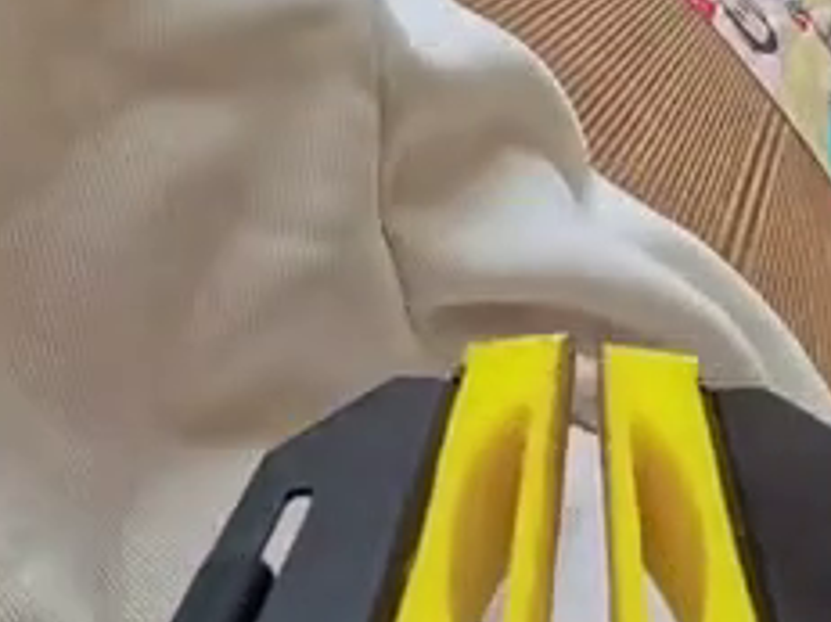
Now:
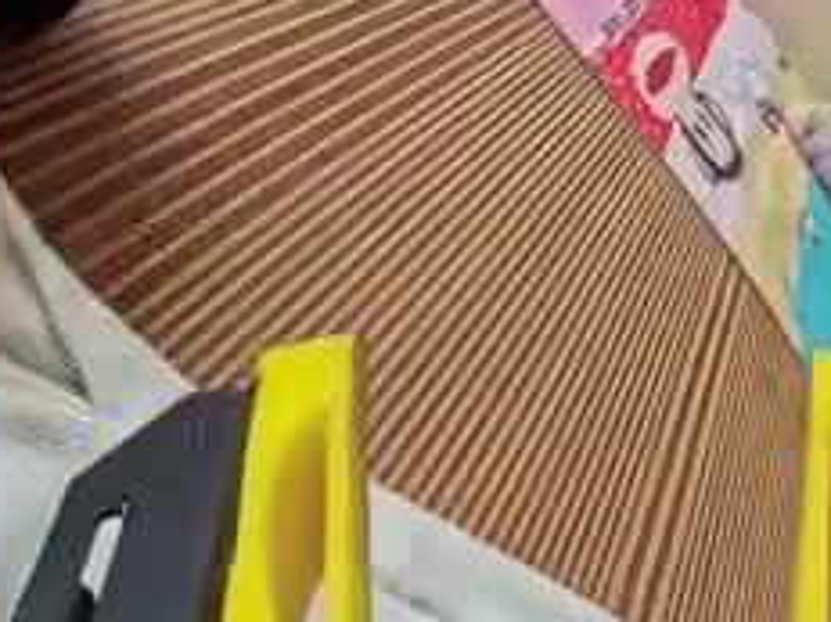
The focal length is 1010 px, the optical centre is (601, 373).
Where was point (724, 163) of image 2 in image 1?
[762, 40]
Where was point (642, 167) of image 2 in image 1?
[695, 27]
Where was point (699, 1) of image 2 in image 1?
out of view
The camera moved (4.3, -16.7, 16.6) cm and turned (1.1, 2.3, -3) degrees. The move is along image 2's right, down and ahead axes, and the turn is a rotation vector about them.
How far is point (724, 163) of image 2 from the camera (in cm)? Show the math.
Same point in image 1: (762, 40)
Lens distortion: too large to triangulate
Estimated depth ≈ 117.0 cm
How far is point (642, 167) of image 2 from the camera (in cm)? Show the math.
Same point in image 1: (695, 27)
Lens distortion: too large to triangulate
Estimated depth ≈ 93.1 cm
